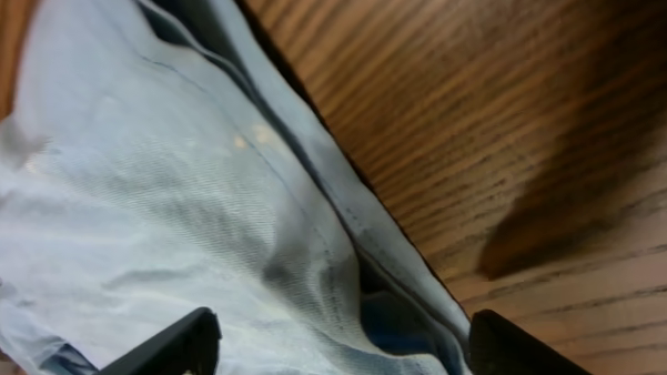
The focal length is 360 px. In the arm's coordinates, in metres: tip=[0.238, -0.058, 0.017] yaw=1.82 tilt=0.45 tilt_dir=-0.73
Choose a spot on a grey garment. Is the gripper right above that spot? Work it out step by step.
Grey garment: at (164, 215)
Spot straight below the gripper: (365, 276)
Offset right in the picture ≈ -0.070 m
Offset up in the picture ≈ 0.004 m
Picture right, in the arm's axes = (cos(yaw), sin(yaw)) = (cos(1.82), sin(1.82)) = (-0.247, 0.969)
Picture up, in the arm's axes = (-sin(yaw), cos(yaw)) = (-0.969, -0.247)
Move = offset right × picture right + offset up × picture up = -0.070 × (-0.247, 0.969) + 0.004 × (-0.969, -0.247) = (0.013, -0.069) m
Goal = tip + move = (0.238, -0.058) + (0.013, -0.069) = (0.251, -0.127) m
Distance to move = √(0.013² + (-0.069)²) = 0.070 m
Lined up (within 0.02 m)? 0.070 ≥ 0.02, so no
